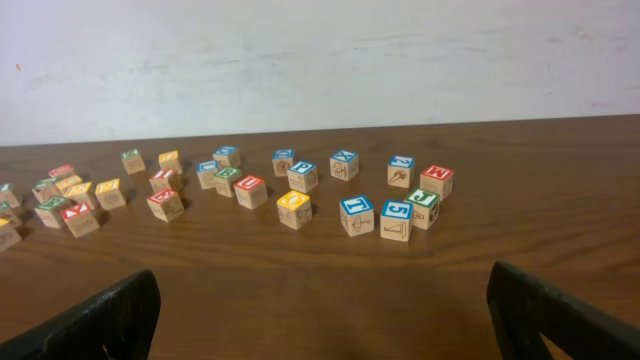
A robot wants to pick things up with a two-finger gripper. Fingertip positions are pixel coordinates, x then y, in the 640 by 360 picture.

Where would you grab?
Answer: [[229, 204], [274, 189]]

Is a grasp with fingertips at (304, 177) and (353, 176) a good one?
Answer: No

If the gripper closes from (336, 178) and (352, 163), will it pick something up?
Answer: Yes

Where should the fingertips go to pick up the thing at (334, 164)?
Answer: [[329, 165], [365, 172]]

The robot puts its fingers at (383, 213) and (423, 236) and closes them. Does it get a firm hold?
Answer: Yes

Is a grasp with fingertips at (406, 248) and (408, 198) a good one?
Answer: Yes

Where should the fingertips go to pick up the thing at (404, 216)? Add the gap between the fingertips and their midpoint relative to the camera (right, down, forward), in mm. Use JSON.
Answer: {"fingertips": [[391, 241], [442, 210]], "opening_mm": 78, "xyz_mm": [109, 50, 348]}

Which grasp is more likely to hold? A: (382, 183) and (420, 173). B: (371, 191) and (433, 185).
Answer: A

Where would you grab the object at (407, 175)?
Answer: [[386, 175], [416, 181]]

